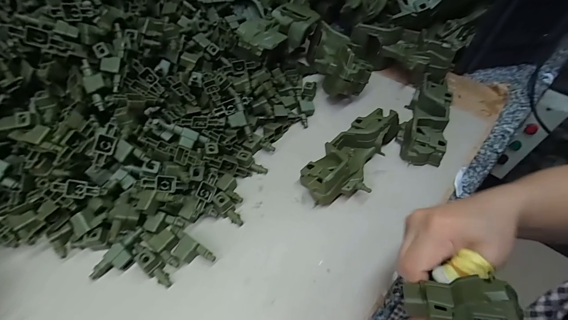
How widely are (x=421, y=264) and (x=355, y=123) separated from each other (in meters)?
0.240

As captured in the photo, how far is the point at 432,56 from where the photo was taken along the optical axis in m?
0.463

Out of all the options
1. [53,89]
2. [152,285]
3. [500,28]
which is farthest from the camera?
[500,28]

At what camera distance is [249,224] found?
34.5 cm

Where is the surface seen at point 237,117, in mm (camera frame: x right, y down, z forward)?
(-65, -59, 396)

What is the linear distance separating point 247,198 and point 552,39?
615 millimetres

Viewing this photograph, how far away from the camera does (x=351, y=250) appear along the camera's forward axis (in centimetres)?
32.1

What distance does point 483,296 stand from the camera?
0.176 m

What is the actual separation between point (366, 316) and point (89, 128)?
0.387 m

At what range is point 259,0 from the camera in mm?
529

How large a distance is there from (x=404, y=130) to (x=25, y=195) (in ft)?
1.698

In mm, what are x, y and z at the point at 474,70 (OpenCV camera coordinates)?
(367, -172, 545)

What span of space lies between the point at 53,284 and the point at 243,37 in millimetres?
400

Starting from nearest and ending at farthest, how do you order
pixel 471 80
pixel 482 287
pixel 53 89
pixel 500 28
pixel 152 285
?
pixel 482 287
pixel 152 285
pixel 53 89
pixel 500 28
pixel 471 80

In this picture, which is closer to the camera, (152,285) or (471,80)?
(152,285)

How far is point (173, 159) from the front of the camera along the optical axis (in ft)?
1.184

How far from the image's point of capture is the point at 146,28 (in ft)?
1.326

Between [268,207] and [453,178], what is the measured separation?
0.257 meters

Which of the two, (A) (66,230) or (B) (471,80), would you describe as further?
(B) (471,80)

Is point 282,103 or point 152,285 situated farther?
point 282,103

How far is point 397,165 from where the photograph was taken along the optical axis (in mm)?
402

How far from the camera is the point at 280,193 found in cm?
37.8

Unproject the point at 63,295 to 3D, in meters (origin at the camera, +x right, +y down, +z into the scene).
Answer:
(-0.237, 0.146, 0.305)
